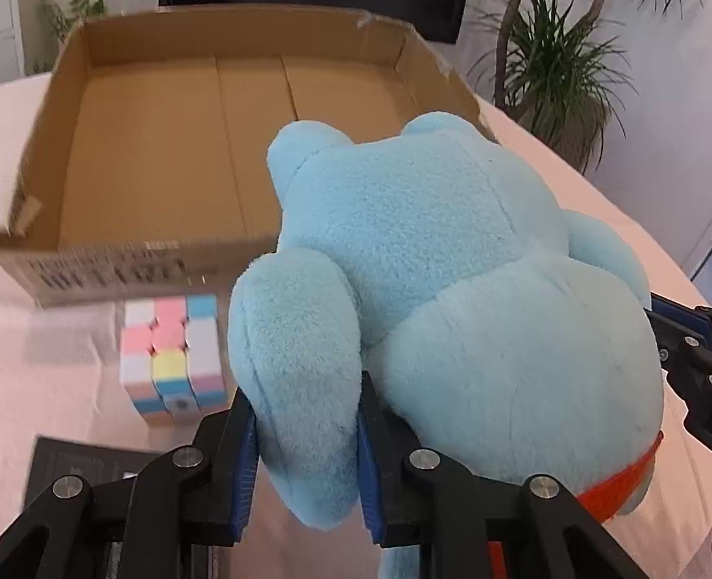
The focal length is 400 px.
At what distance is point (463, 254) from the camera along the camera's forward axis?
4.00 inches

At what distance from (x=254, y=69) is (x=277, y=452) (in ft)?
1.592

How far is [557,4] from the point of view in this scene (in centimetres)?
114.0

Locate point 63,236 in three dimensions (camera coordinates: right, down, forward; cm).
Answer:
(-24.7, -4.4, 27.2)

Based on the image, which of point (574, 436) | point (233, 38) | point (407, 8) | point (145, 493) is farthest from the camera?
point (407, 8)

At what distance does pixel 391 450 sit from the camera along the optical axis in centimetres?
8.0

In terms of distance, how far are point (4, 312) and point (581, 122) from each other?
6.200ft

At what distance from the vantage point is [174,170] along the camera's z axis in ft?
1.100

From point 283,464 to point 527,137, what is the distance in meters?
0.785

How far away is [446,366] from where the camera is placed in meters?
0.095

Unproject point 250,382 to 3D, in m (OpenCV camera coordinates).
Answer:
(-0.024, 0.022, 0.088)

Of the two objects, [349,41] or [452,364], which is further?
[349,41]

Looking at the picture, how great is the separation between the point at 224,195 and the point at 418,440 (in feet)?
1.005

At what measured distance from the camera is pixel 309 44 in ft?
1.558

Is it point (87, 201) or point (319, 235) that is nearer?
point (319, 235)

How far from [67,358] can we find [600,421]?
0.964 feet

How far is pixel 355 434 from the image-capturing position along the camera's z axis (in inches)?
3.74

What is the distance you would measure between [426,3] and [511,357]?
1.516 meters

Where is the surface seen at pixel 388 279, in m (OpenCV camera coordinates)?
(0.008, -0.002, 0.103)

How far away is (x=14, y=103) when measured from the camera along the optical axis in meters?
0.490

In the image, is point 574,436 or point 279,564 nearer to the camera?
point 574,436

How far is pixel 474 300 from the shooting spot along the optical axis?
3.89 inches

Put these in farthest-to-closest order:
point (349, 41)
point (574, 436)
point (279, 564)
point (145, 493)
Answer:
point (349, 41)
point (279, 564)
point (574, 436)
point (145, 493)
